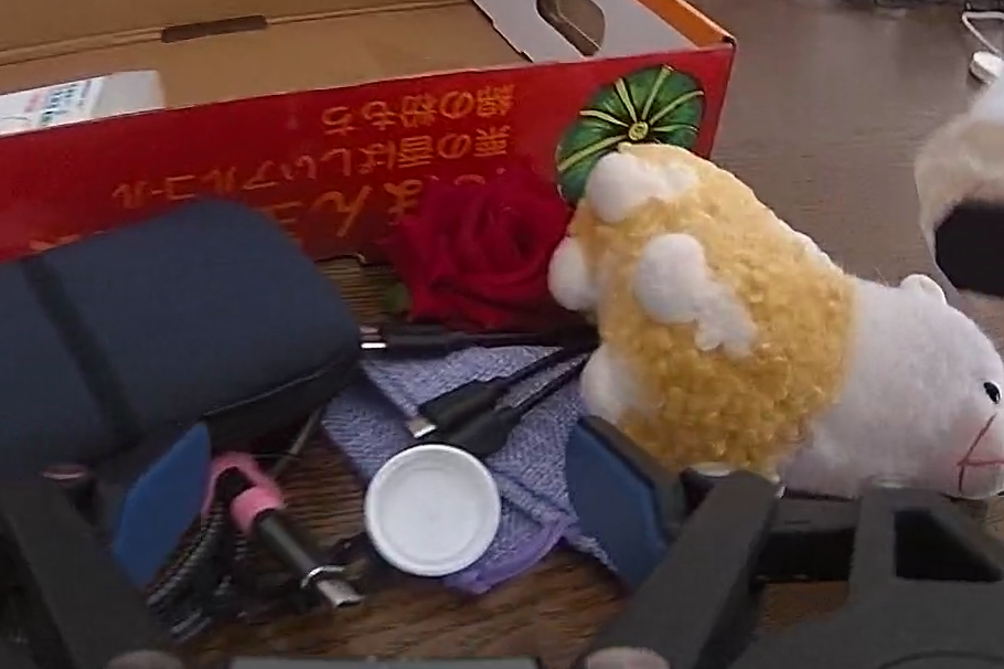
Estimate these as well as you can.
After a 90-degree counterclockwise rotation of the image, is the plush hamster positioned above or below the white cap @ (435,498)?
above
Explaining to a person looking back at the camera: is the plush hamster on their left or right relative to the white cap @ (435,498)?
left
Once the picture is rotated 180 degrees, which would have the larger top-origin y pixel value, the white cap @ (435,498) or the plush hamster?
the plush hamster
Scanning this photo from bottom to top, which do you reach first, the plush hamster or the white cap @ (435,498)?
the white cap
